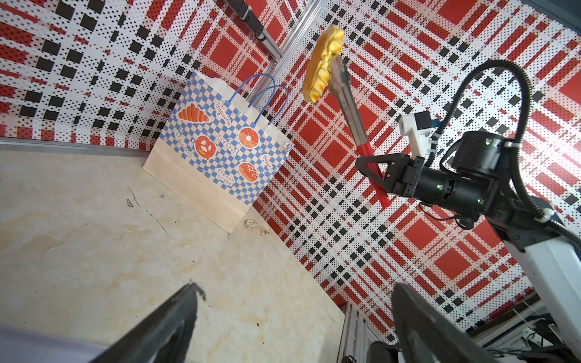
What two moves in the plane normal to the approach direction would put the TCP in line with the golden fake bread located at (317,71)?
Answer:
48 mm to the right, then 86 mm up
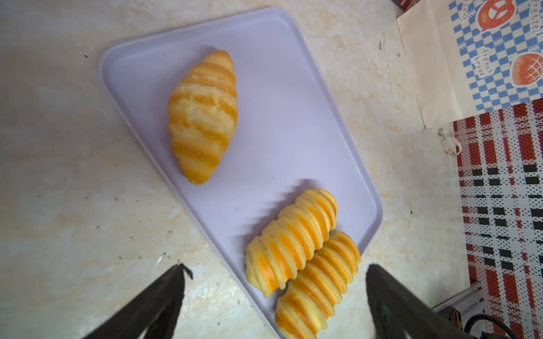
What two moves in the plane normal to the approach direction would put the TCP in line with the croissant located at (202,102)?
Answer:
66 mm to the left, then 58 mm up
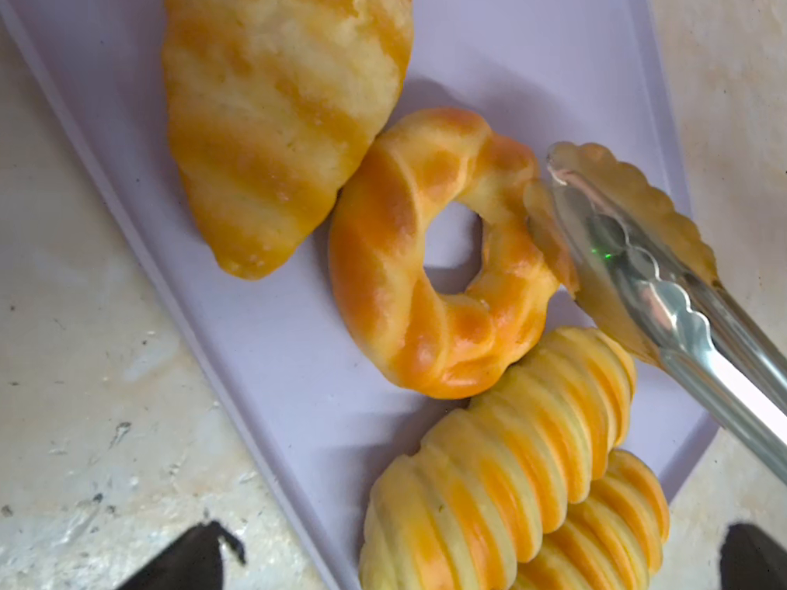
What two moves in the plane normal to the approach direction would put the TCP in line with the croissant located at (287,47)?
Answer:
46 mm to the left, then 72 mm up
